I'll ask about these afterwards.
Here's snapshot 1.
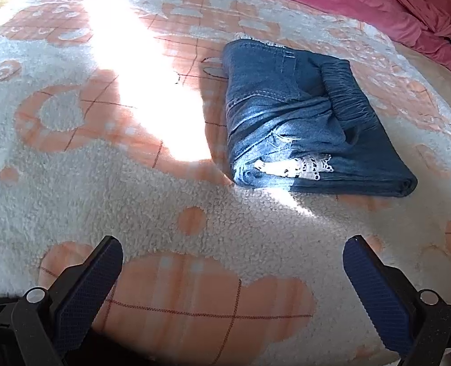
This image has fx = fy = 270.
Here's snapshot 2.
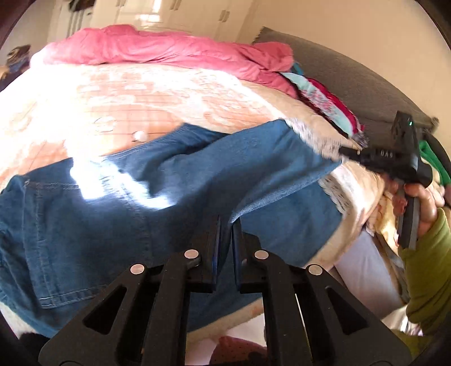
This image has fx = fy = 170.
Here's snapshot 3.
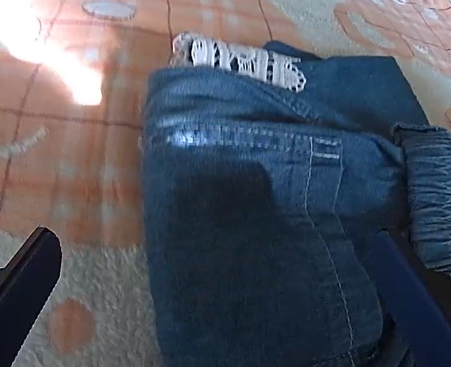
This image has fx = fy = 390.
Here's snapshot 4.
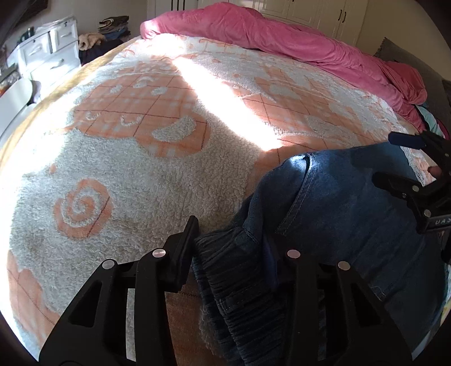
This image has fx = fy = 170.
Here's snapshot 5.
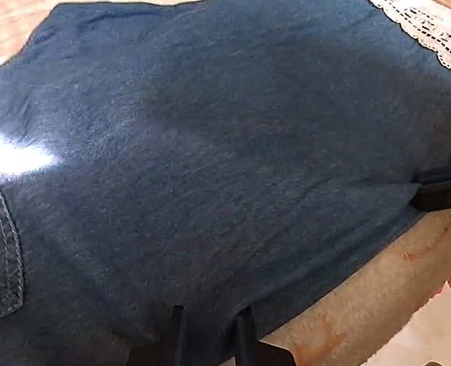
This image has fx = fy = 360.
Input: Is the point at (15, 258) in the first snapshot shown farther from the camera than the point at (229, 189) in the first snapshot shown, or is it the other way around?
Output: the point at (229, 189) in the first snapshot shown
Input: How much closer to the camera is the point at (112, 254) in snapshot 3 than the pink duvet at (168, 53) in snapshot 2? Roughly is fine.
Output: 0.48 metres
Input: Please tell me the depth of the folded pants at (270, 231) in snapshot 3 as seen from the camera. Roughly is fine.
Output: around 0.14 metres
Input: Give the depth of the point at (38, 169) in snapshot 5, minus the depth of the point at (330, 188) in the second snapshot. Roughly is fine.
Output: -0.16 metres
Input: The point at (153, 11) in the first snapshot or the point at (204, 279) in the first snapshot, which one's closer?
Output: the point at (204, 279) in the first snapshot
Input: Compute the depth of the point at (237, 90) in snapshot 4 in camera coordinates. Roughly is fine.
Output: around 0.24 metres
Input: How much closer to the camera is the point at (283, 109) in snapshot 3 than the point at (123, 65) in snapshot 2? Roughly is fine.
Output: 0.34 metres
